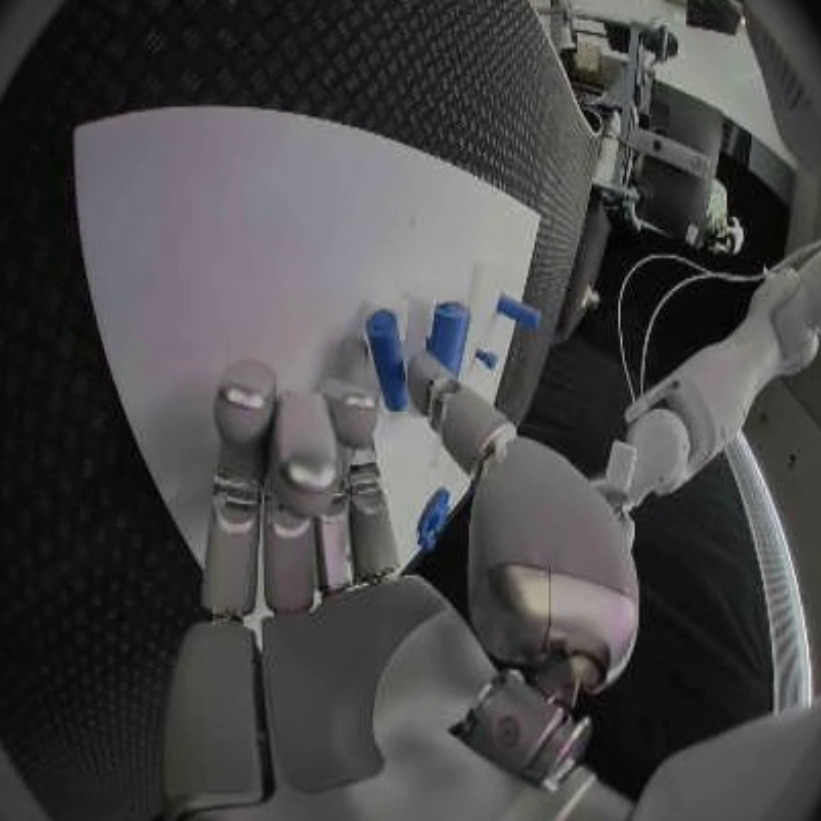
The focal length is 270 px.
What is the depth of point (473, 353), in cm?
25.0
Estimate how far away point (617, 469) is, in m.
0.263
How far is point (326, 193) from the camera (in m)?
0.095
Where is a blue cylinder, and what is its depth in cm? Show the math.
Pixel: (381, 328)
Edges: (379, 312), (395, 409)
Size in the image = sqrt((395 - 379)**2 + (409 - 312)**2) = 98 px
Actual size ~ 4.8 cm
Depth = focal length * actual size / size in the image = 270 * 4.8 / 98 = 13.2 cm
